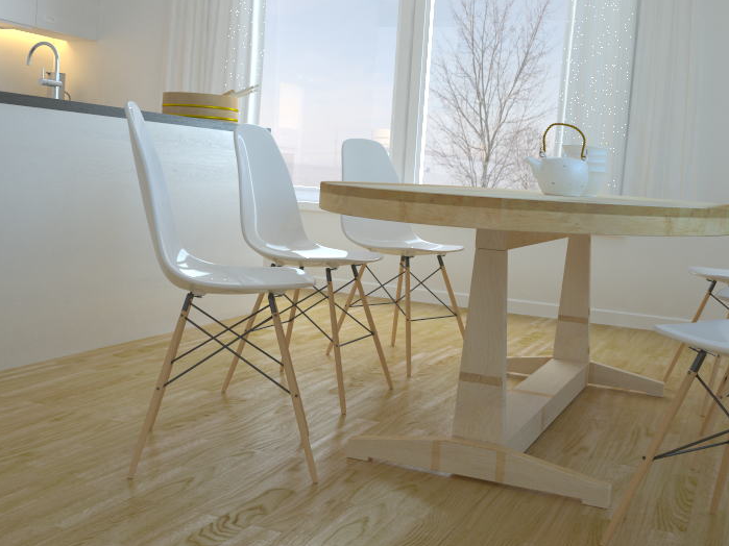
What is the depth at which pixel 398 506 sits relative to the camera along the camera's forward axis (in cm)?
215

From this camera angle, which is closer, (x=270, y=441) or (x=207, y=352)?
(x=270, y=441)

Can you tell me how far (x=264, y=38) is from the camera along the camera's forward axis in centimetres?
582

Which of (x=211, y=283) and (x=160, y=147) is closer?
(x=211, y=283)

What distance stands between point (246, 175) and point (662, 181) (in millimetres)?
2656

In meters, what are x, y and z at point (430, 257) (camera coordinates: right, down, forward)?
(0.39, -0.09, 5.51)

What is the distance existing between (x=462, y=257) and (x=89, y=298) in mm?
2490

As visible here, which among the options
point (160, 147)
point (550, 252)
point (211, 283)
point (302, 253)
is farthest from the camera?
point (550, 252)

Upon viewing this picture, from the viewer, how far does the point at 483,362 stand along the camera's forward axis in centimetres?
236

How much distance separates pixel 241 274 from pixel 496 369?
2.41 feet

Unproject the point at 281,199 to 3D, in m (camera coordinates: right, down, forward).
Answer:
(-0.30, -0.27, 3.31)

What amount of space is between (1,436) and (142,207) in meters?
1.50

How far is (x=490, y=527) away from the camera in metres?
2.07

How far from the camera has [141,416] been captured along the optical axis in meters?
2.75

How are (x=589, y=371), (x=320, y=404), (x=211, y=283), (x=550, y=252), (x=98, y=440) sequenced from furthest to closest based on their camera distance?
(x=550, y=252), (x=589, y=371), (x=320, y=404), (x=98, y=440), (x=211, y=283)

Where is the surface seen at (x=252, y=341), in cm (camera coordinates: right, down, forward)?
(-48, 29, 400)

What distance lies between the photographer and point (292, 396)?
2.29 m

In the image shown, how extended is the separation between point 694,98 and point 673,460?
8.87 ft

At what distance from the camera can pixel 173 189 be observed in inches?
157

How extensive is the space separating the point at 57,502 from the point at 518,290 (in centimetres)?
364

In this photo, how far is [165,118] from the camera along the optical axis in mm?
3875

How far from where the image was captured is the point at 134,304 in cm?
383

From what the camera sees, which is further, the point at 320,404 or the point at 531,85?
the point at 531,85
